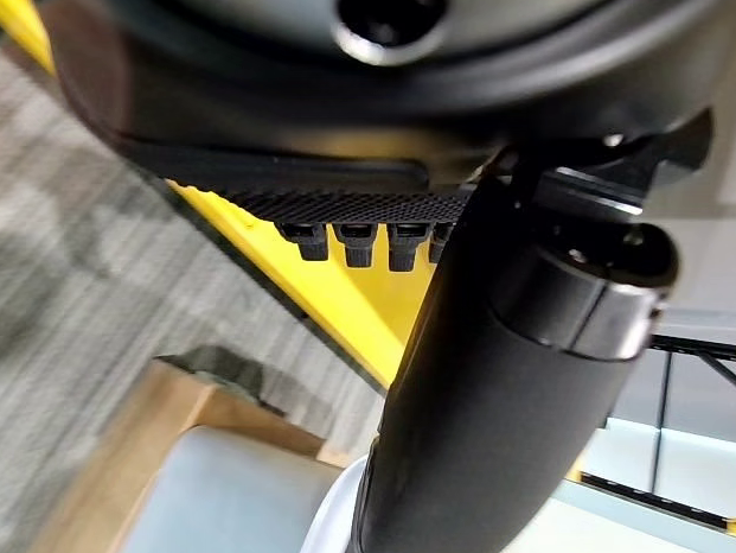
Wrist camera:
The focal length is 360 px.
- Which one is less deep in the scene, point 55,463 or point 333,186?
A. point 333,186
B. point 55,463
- A
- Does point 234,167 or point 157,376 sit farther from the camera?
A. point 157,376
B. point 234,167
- A
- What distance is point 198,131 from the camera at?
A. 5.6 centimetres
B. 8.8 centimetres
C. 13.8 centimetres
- A
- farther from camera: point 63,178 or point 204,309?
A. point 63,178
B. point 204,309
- B
